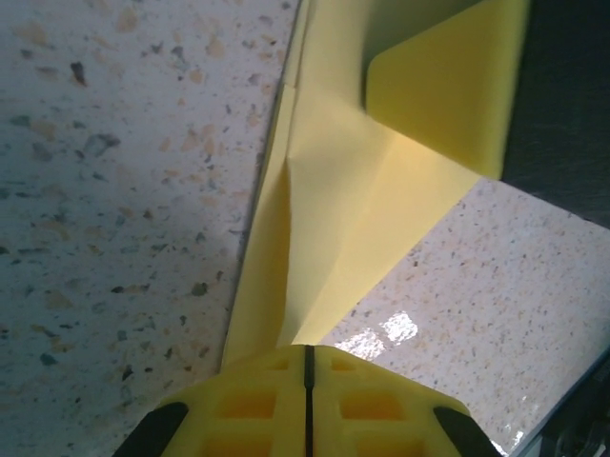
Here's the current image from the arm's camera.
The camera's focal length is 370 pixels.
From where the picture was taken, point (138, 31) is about 2.6 inches away.
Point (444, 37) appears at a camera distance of 3.0 inches.
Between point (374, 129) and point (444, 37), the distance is 1.2 inches.
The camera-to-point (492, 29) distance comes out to 2.7 inches.
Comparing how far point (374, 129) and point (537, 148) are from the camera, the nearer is point (537, 148).
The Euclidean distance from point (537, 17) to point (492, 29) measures 0.3 inches.
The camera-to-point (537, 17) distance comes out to 2.5 inches.
